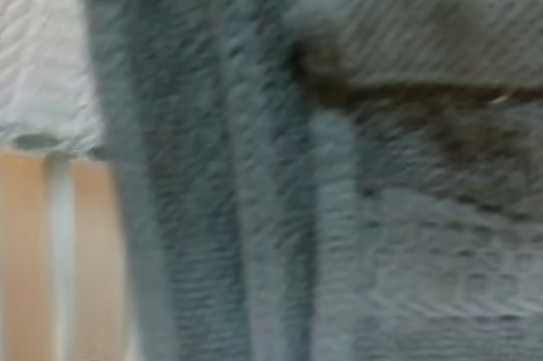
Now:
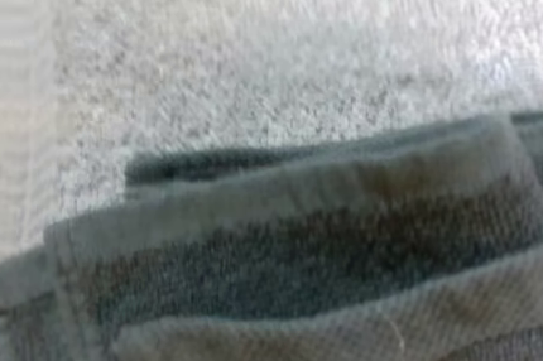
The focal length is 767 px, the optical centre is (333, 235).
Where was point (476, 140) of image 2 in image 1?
out of view
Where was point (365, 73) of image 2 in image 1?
out of view
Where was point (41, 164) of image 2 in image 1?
out of view
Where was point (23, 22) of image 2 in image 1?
out of view
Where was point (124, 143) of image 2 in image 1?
out of view
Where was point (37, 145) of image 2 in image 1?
out of view
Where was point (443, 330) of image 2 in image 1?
out of view
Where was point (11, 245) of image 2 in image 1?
out of view
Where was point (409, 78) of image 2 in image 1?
out of view
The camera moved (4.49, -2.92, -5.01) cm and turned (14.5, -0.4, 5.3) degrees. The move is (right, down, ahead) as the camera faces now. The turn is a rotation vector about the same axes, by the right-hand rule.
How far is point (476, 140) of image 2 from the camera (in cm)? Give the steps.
Same point in image 1: out of view, so can't triangulate
Depth by eye ≈ 17.5 cm
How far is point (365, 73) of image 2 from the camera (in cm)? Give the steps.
Same point in image 1: out of view, so can't triangulate
Depth by eye ≈ 21.7 cm
